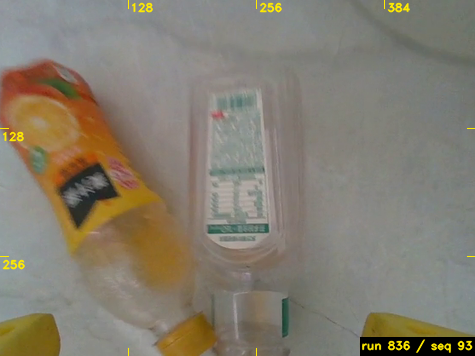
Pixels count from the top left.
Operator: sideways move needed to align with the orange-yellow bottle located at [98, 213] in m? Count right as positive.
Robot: -0.057
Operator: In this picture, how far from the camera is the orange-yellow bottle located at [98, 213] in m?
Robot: 0.174
